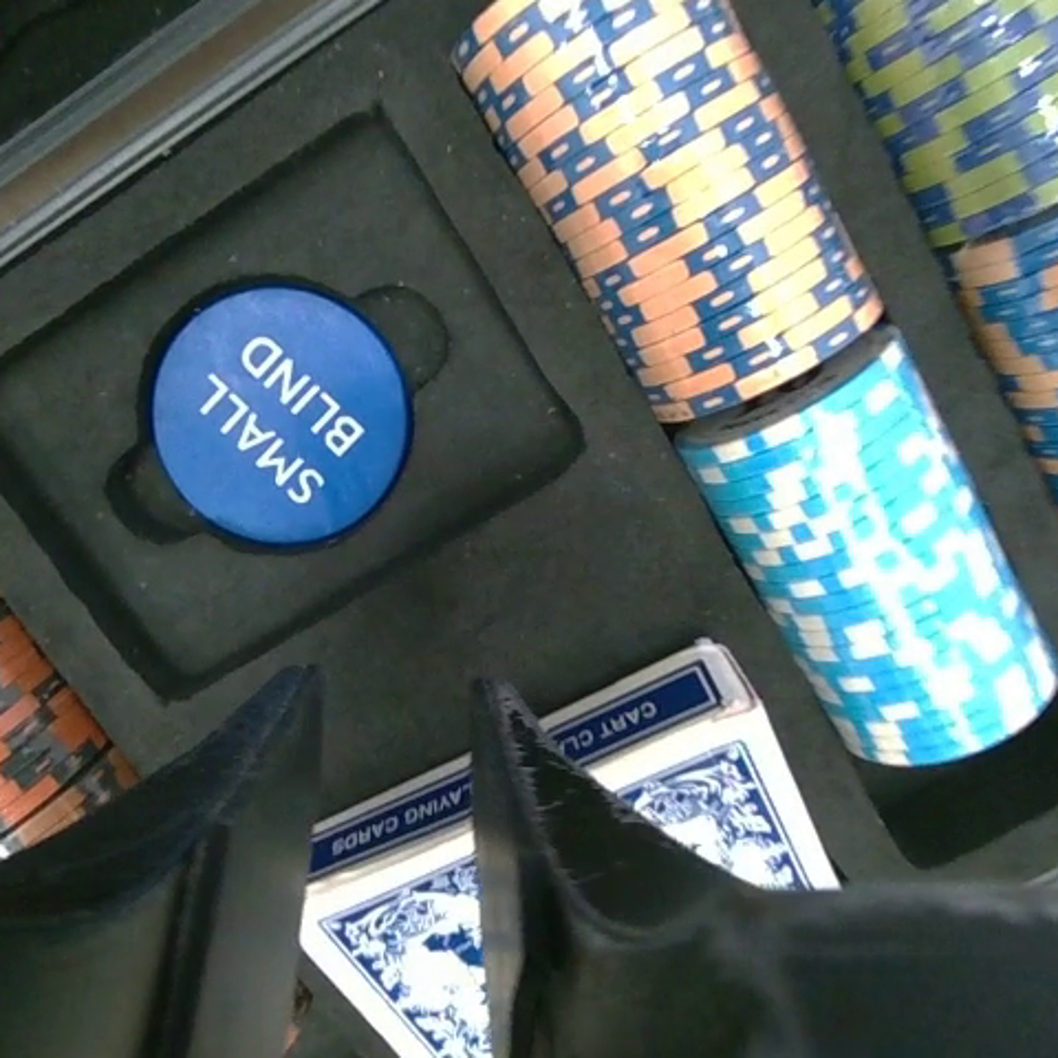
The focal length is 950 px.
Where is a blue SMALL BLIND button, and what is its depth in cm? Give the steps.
Position in the image: (283, 391)
Endpoints: (281, 285), (281, 545)
Apparent span = 545 - 285 = 260 px
Real span ~ 4.9 cm
Depth = focal length * real span / apparent span = 950 * 4.9 / 260 = 17.9 cm
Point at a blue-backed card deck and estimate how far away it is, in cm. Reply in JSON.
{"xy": [666, 737], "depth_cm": 15.3}
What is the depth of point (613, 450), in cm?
16.2
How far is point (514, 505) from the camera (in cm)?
16.5
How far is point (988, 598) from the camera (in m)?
0.154
